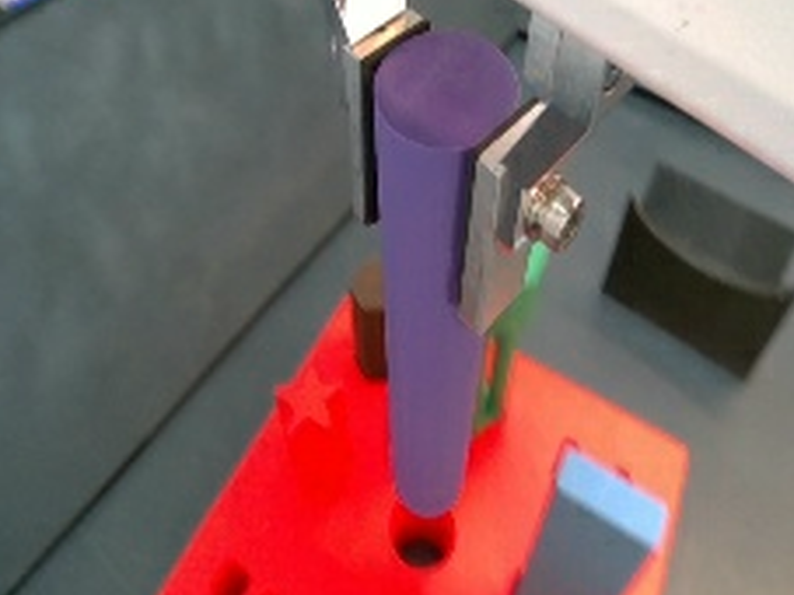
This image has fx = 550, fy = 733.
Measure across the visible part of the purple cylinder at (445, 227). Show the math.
Real span ≈ 16.0 cm
Opposite edges: (445, 33), (445, 509)
Span in pixels = 509 - 33 = 476 px
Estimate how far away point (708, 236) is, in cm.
46.4
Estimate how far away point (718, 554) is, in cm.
34.9
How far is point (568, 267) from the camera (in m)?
0.47
